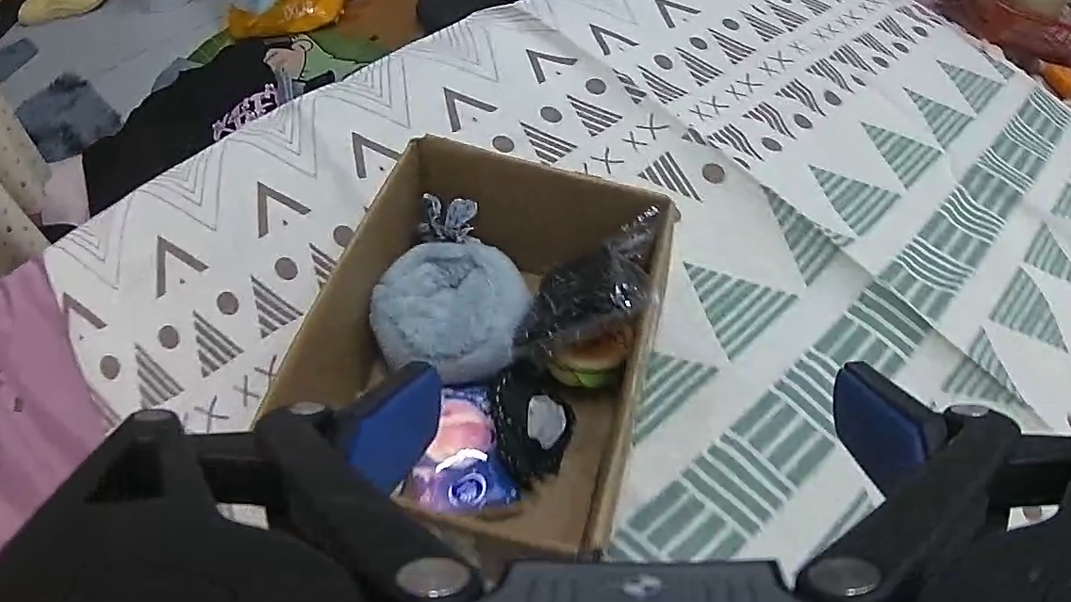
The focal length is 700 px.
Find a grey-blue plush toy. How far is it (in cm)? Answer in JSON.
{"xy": [450, 305], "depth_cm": 33.3}
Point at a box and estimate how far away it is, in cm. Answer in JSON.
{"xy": [544, 216], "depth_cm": 38.8}
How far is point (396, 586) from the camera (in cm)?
5.7
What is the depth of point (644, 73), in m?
0.572
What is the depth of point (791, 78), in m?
0.597
